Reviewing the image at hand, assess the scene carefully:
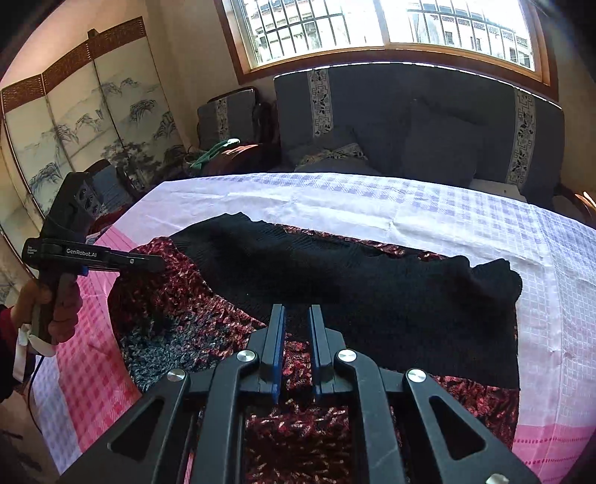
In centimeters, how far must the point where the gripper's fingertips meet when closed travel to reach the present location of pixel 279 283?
8.9

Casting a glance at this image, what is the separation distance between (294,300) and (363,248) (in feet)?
0.306

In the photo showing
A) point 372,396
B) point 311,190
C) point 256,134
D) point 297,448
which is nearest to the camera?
point 372,396

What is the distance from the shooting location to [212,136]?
1408 mm

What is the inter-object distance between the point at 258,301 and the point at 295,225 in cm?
13.4

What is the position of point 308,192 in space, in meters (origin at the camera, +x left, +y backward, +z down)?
(-0.019, -0.368, -0.100)

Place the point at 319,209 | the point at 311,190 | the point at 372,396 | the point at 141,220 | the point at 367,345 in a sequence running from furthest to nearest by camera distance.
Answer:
the point at 141,220 > the point at 311,190 > the point at 319,209 > the point at 367,345 > the point at 372,396

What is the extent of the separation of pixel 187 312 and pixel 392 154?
102.6 centimetres

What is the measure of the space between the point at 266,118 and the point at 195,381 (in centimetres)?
148.5

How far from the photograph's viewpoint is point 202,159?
1.078m

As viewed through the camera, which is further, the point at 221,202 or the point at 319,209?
the point at 221,202

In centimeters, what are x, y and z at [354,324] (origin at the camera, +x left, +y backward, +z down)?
(-4.4, -16.5, 5.3)

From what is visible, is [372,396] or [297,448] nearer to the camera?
[372,396]

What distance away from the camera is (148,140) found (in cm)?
145.1

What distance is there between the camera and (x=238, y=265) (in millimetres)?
238

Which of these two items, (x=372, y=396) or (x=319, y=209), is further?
(x=319, y=209)

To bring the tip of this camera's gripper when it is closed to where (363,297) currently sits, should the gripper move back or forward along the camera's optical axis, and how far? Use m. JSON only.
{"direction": "forward", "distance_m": 0.050}

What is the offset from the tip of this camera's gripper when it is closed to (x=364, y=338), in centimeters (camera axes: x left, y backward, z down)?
(-4.8, -2.8, 2.6)

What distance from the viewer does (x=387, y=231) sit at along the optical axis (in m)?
0.264

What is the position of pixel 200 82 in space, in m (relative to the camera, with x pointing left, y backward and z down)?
(0.756, -1.316, -1.353)

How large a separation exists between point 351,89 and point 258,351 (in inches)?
45.74

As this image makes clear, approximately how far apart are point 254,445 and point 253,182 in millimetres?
435

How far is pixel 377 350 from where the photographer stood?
0.494 feet

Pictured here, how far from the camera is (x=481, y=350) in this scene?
126mm

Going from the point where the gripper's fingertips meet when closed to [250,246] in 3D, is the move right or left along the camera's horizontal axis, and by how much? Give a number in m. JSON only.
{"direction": "left", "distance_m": 0.051}

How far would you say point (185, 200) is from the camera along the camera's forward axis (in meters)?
0.478

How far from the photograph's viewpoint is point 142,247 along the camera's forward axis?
237 mm
